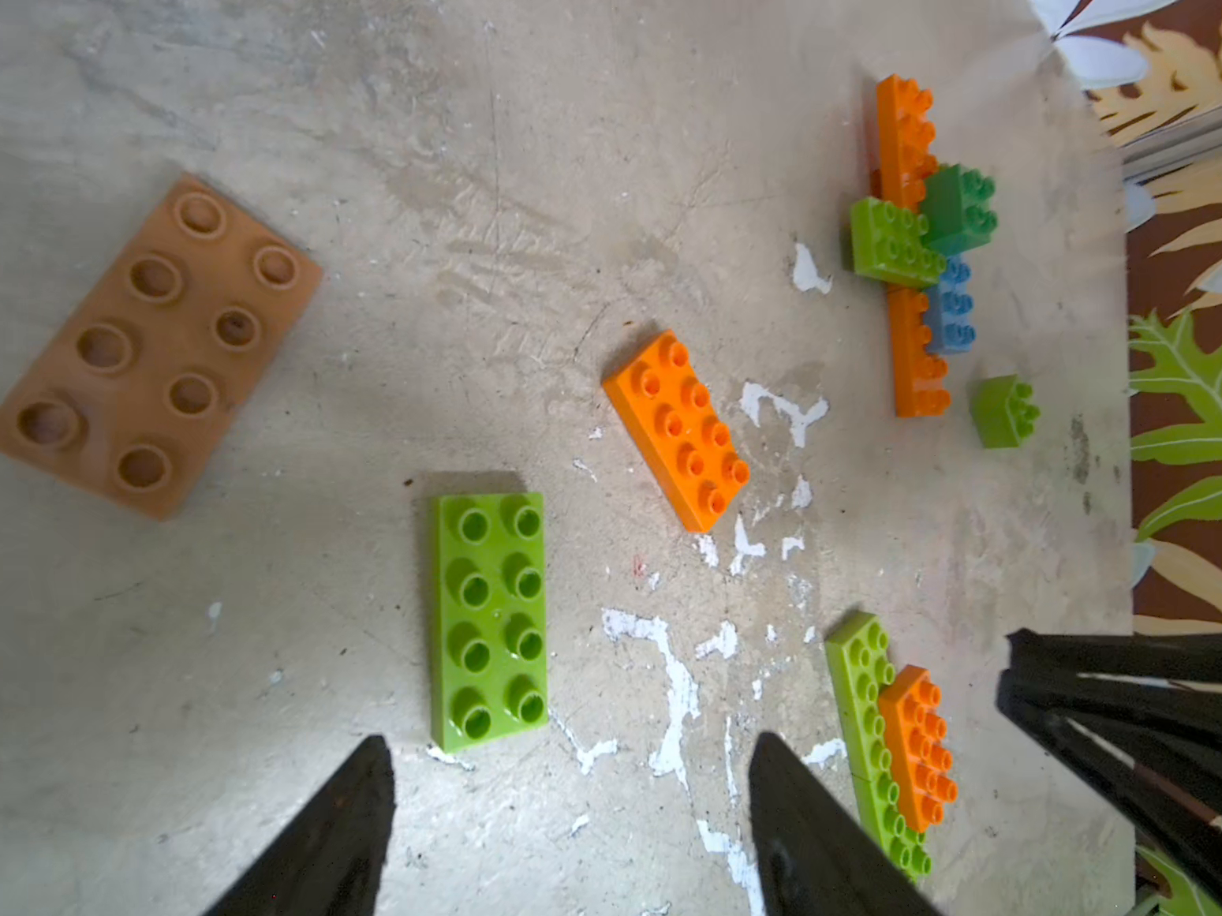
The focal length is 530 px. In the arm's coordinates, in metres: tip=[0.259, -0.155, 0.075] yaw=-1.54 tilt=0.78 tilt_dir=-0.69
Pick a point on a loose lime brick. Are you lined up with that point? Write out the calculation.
Loose lime brick: at (491, 617)
Spot straight below the gripper: (463, 685)
Gap right in the picture ≈ 0.007 m
Gap up in the picture ≈ 0.016 m
Picture right, in the arm's axes = (cos(yaw), sin(yaw)) = (cos(-1.54), sin(-1.54)) = (0.031, -1.000)
Picture up, in the arm's axes = (-sin(yaw), cos(yaw)) = (1.000, 0.031)
Move = gap right · picture right + gap up · picture up = 0.007 · (0.031, -1.000) + 0.016 · (1.000, 0.031) = (0.016, -0.007) m
Target = tip + move = (0.259, -0.155) + (0.016, -0.007) = (0.275, -0.162) m
Length of the move = √(0.016² + (-0.007)²) = 0.017 m
Lined up (within 0.02 m)? 0.017 < 0.02, so yes
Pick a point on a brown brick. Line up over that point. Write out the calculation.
Brown brick: at (151, 345)
Spot straight below the gripper: (463, 685)
Gap right in the picture ≈ -0.069 m
Gap up in the picture ≈ 0.075 m
Picture right, in the arm's axes = (cos(yaw), sin(yaw)) = (cos(-1.54), sin(-1.54)) = (0.031, -1.000)
Picture up, in the arm's axes = (-sin(yaw), cos(yaw)) = (1.000, 0.031)
Move = gap right · picture right + gap up · picture up = -0.069 · (0.031, -1.000) + 0.075 · (1.000, 0.031) = (0.073, 0.071) m
Target = tip + move = (0.259, -0.155) + (0.073, 0.071) = (0.332, -0.084) m
Length of the move = √(0.073² + 0.071²) = 0.102 m
Lined up already (within 0.02 m)? 0.102 ≥ 0.02, so no
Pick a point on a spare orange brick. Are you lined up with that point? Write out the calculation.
Spare orange brick: at (680, 431)
Spot straight below the gripper: (463, 685)
Gap right in the picture ≈ 0.074 m
Gap up in the picture ≈ 0.069 m
Picture right, in the arm's axes = (cos(yaw), sin(yaw)) = (cos(-1.54), sin(-1.54)) = (0.031, -1.000)
Picture up, in the arm's axes = (-sin(yaw), cos(yaw)) = (1.000, 0.031)
Move = gap right · picture right + gap up · picture up = 0.074 · (0.031, -1.000) + 0.069 · (1.000, 0.031) = (0.071, -0.072) m
Target = tip + move = (0.259, -0.155) + (0.071, -0.072) = (0.330, -0.227) m
Length of the move = √(0.071² + (-0.072)²) = 0.101 m
Lined up (within 0.02 m)? 0.101 ≥ 0.02, so no
